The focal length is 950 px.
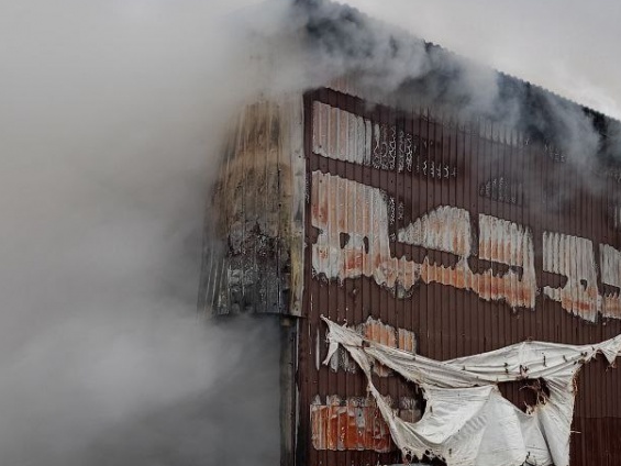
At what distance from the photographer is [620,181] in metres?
11.4

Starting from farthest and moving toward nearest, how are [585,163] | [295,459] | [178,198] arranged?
[585,163] > [178,198] > [295,459]

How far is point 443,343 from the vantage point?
888 centimetres

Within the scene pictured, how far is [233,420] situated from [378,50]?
359 cm

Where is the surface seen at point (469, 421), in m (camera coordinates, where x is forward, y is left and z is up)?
(8.67, -1.48, -1.75)

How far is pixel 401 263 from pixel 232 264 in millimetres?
1566

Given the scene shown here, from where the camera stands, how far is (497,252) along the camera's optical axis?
9.61m

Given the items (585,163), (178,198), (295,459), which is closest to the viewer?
(295,459)

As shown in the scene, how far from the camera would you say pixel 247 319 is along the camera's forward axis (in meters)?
8.35

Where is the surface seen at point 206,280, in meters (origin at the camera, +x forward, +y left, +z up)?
(8.57, 0.93, -0.43)

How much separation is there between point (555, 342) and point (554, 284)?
0.63 meters

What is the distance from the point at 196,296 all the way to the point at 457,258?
2.53 m

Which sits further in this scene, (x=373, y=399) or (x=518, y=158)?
(x=518, y=158)

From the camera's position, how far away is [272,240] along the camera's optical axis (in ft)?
26.4

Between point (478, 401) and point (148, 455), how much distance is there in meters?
3.22

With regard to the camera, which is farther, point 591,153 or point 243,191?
point 591,153

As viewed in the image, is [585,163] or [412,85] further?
[585,163]

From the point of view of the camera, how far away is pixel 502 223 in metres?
9.73

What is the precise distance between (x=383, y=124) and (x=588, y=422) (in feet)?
13.5

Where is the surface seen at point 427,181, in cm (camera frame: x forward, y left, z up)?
(910, -111, 48)

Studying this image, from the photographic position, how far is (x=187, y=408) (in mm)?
8876

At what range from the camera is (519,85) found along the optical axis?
32.1 feet

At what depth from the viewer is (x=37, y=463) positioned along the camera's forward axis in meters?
9.37
